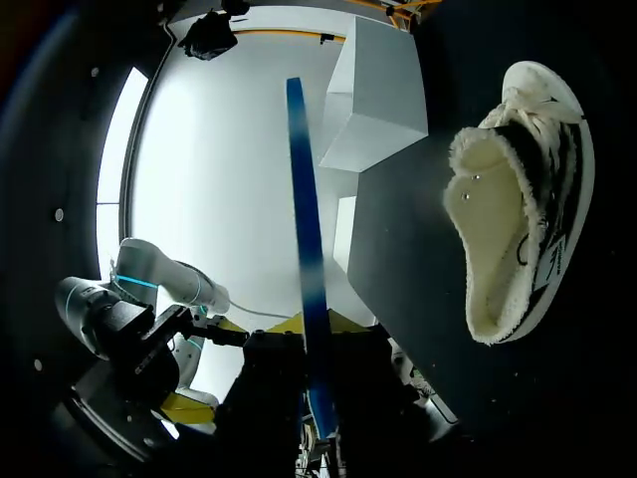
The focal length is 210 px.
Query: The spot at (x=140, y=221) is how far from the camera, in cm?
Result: 134.8 centimetres
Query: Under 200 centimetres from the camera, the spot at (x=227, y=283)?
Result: yes
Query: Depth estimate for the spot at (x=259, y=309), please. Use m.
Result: 1.575 metres
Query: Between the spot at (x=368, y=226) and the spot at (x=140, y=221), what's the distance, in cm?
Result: 189.7 centimetres
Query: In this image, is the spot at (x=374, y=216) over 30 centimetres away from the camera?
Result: yes
